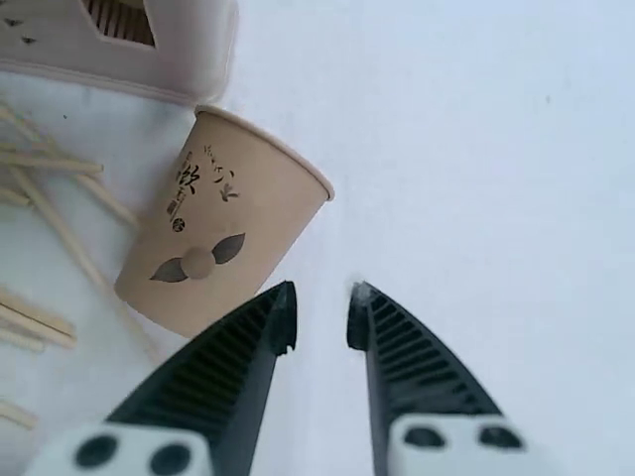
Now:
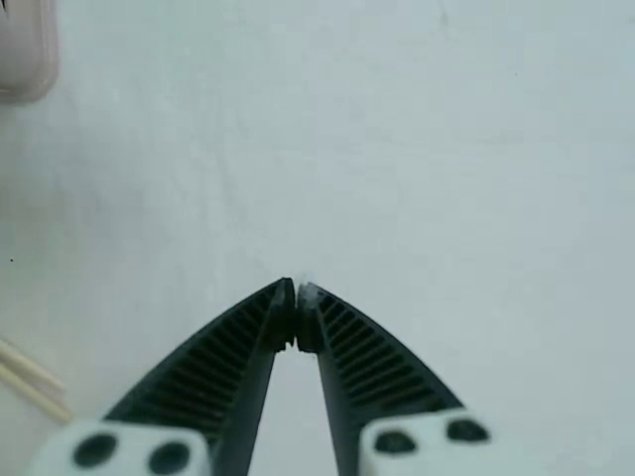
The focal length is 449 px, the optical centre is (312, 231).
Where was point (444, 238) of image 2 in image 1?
[528, 286]
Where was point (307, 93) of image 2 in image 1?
[425, 140]
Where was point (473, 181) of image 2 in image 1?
[559, 239]
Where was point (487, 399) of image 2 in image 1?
[551, 445]
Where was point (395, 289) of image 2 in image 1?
[480, 325]
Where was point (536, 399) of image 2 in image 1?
[595, 452]
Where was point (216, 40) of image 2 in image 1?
[357, 85]
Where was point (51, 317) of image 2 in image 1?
hidden
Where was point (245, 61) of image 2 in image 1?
[378, 106]
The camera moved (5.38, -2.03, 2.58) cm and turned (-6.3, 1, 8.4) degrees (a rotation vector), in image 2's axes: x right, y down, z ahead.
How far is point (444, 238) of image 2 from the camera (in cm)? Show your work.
Match in image 1: (528, 286)
Lens distortion: small
With the camera's turn undone = (528, 286) rotated by (6.3, -1, -8.4) degrees = (520, 205)
Disparity in x = 520 − 444 = 76 px
Pixels from centre = 520 − 312 = 208 px
Depth = (focal length × move right − pixels from centre × move ahead) ÷ disparity = (449 × 5.38 − 208 × 2.58) ÷ 76 = (2415.62 − 536.64) ÷ 76 = 1878.98 ÷ 76 = 24.7 cm
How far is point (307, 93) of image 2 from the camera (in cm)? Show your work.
Match in image 1: (425, 140)
Lens distortion: small
With the camera's turn undone = (425, 140) rotated by (6.3, -1, -8.4) degrees = (402, 72)
Disparity in x = 402 − 307 = 95 px
Pixels from centre = 402 − 312 = 90 px
Depth = (focal length × move right − pixels from centre × move ahead) ÷ disparity = (449 × 5.38 − 90 × 2.58) ÷ 95 = (2415.62 − 232.2) ÷ 95 = 2183.42 ÷ 95 = 23.0 cm
